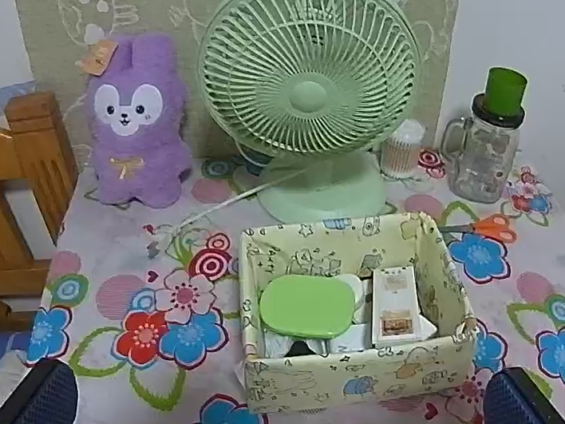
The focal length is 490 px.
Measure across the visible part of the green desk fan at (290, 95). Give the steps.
Real span ≈ 20.8 cm
Edges: (203, 95), (412, 95)
Span in pixels = 412 - 203 = 209 px
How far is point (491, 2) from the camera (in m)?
0.603
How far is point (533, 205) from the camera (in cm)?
65.4
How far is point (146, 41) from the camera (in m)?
0.577
